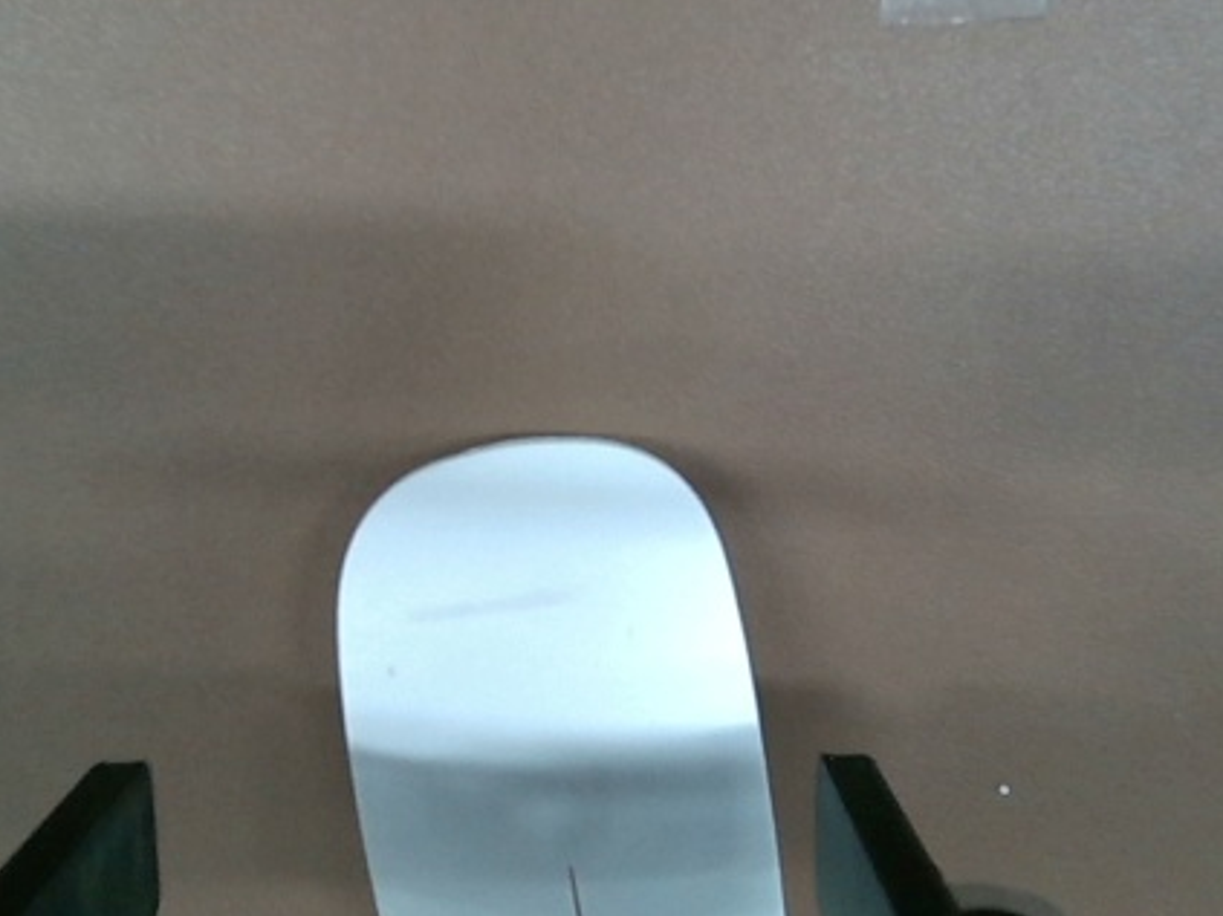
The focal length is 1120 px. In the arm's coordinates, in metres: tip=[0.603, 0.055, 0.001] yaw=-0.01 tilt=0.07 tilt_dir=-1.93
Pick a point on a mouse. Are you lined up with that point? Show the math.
Mouse: pixel (568, 781)
Going straight down, the gripper lands at: (490, 779)
Offset right in the picture ≈ 0.011 m
Offset up in the picture ≈ 0.000 m
Picture right, in the arm's axes = (cos(yaw), sin(yaw)) = (cos(-0.01), sin(-0.01)) = (1.000, -0.010)
Picture up, in the arm's axes = (-sin(yaw), cos(yaw)) = (0.010, 1.000)
Move = offset right * picture right + offset up * picture up = 0.011 * (1.000, -0.010) + 0.000 * (0.010, 1.000) = (0.011, 0.000) m
Goal = tip + move = (0.603, 0.055) + (0.011, 0.000) = (0.614, 0.055) m
Distance to move = sqrt(0.011^2 + 0.000^2) = 0.011 m
Lined up (within 0.02 m)? 0.011 < 0.02, so yes
